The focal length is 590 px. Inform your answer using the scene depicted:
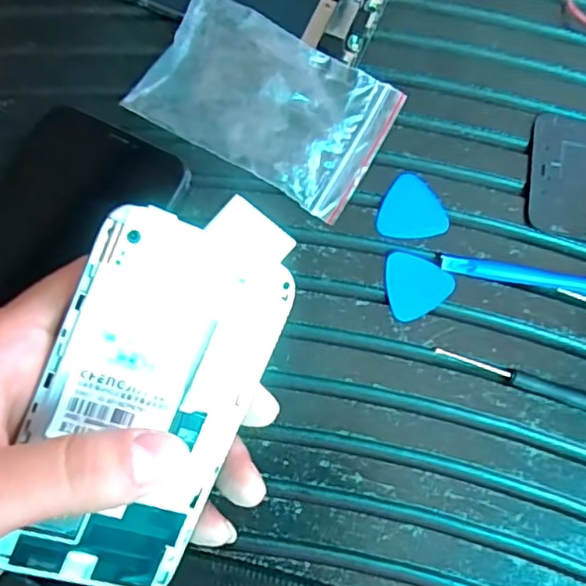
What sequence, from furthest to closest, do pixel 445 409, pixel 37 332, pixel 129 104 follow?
pixel 129 104
pixel 445 409
pixel 37 332

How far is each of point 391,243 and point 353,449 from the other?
0.091 m

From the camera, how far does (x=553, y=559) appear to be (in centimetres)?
22.9

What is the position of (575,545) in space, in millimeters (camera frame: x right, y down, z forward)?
(111, 99, 231)

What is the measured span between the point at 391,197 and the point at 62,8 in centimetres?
18.3

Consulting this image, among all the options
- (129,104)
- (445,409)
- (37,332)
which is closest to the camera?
(37,332)

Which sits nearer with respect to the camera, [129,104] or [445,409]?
[445,409]

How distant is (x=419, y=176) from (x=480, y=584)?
0.565 feet

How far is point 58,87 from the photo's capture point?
0.274 m

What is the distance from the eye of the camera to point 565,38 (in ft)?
0.969

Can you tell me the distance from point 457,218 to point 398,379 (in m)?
0.078

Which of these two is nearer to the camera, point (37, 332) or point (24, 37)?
point (37, 332)

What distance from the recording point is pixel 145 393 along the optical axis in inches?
7.24

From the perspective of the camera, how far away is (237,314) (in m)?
0.183

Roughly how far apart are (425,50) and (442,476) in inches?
7.78

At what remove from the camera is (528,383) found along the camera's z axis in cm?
24.5

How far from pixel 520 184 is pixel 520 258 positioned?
35mm

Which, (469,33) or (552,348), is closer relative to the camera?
(552,348)

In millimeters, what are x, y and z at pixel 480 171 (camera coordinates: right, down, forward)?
(86, -56, 274)

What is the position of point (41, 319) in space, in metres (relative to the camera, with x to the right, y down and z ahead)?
(-0.071, 0.008, 0.168)

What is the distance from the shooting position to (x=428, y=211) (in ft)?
0.879

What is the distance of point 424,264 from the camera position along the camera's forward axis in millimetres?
259

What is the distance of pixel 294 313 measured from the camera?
0.827 feet
